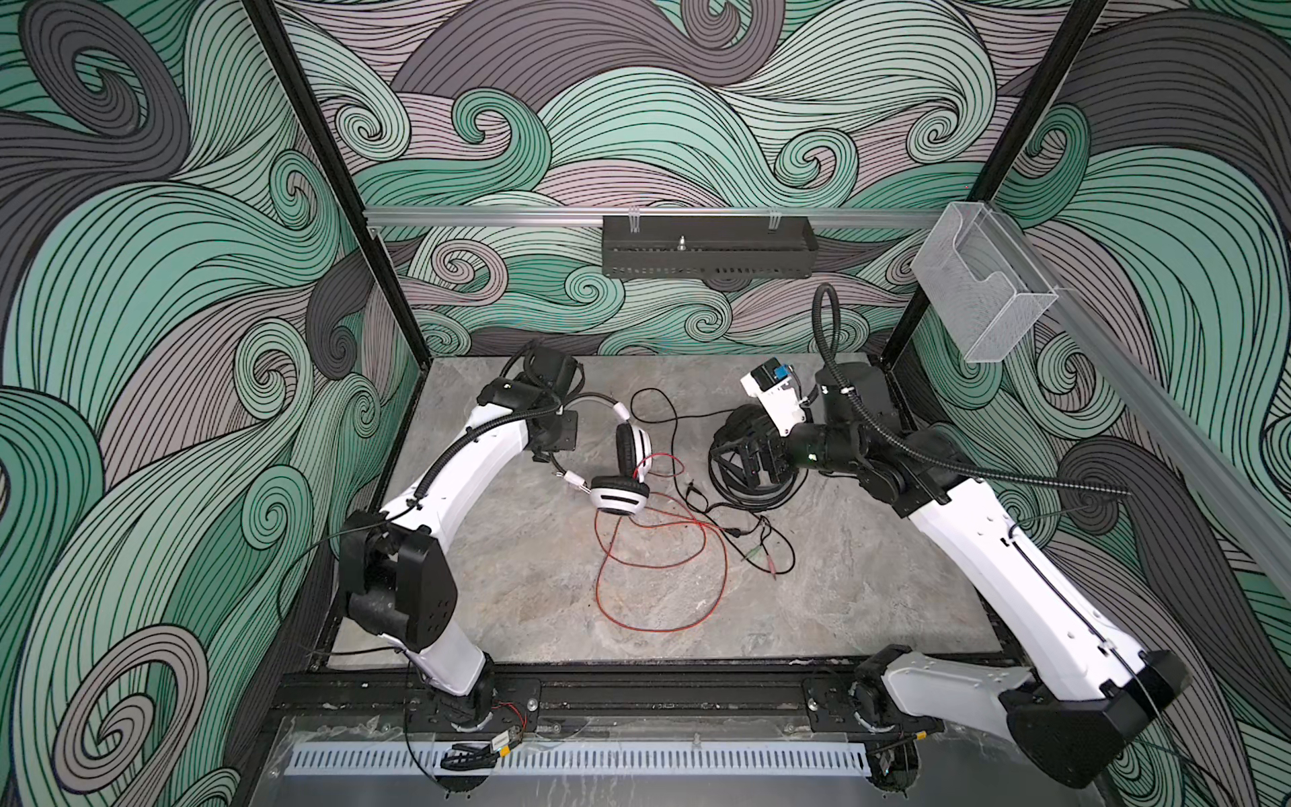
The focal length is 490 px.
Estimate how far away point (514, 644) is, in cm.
81.3
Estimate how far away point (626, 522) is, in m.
0.958
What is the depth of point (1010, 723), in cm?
44.9
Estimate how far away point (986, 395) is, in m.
0.955
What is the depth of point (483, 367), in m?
1.231
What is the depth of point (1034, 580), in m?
0.417
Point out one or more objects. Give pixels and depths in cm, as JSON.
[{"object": "black base mounting rail", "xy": [534, 698], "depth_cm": 75.0}]
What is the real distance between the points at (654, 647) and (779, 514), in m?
0.351
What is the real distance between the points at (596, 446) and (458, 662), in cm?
53.9
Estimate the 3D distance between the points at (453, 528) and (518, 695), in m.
0.413
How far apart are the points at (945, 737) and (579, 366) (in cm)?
77.0
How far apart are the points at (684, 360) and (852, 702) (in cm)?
78.7
